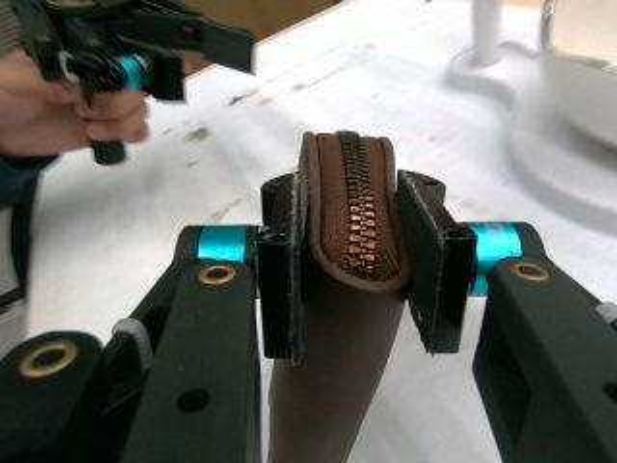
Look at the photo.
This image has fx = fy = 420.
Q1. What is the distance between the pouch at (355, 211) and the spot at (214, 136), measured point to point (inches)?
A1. The actual distance between the pouch at (355, 211) and the spot at (214, 136) is close to 12.9 inches.

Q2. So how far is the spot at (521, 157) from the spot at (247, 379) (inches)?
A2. Taking depth into account, the spot at (521, 157) and the spot at (247, 379) are 8.9 inches apart.

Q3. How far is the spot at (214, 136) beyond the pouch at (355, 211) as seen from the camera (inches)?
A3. Subtracting the depth of the pouch at (355, 211) from that of the spot at (214, 136) gives 11.8 inches.

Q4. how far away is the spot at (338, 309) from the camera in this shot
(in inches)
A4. Seen from the camera, the spot at (338, 309) lies at a depth of 3.6 inches.

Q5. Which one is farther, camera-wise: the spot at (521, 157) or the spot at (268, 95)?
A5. Of the spot at (521, 157) and the spot at (268, 95), the more distant from the viewpoint is the spot at (268, 95).

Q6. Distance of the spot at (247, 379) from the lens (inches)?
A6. The camera's distance to the spot at (247, 379) comes out to 2.1 inches.

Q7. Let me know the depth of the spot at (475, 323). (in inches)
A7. From where the picture was taken, the spot at (475, 323) is about 7.1 inches away.

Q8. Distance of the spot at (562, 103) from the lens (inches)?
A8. The spot at (562, 103) has a depth from the camera of 7.9 inches.

